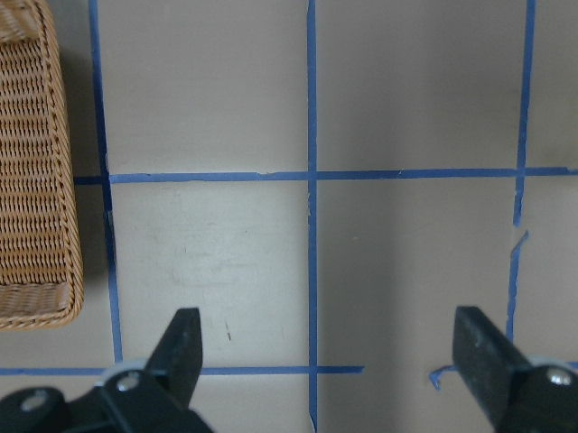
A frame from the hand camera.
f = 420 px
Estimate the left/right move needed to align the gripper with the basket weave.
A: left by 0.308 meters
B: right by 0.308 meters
A
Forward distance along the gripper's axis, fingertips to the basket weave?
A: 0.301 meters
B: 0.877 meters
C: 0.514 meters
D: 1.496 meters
A
